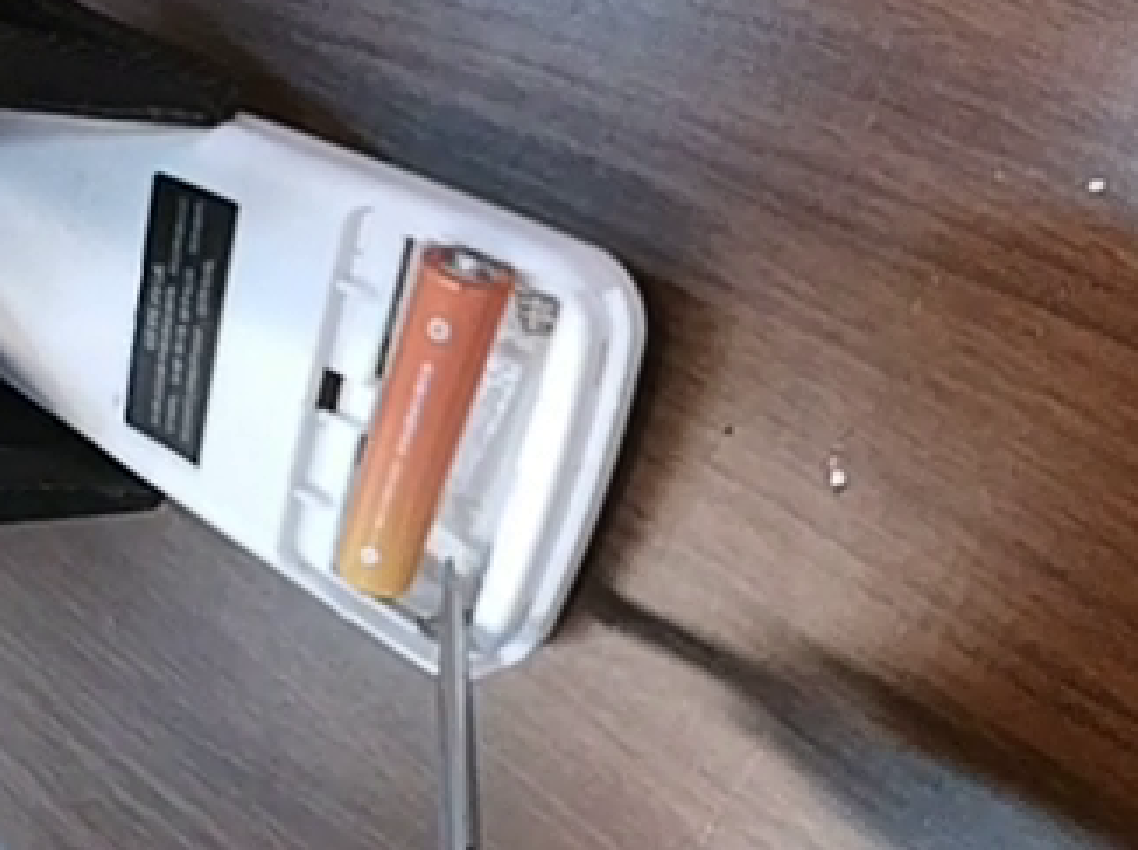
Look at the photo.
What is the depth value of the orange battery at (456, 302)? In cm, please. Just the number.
12.5
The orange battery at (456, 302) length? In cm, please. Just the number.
4.2
